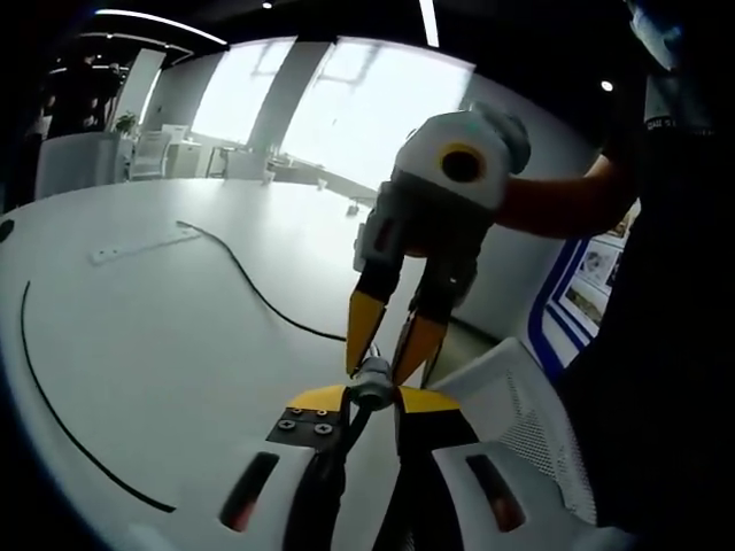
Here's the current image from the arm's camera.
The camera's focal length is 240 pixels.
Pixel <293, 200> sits 1197 mm from the camera.
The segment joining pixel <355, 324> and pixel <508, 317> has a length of 2514 mm.
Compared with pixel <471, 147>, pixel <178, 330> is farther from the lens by 133 mm.
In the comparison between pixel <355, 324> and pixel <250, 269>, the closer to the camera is pixel <355, 324>.
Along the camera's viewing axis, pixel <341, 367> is 335 mm out.
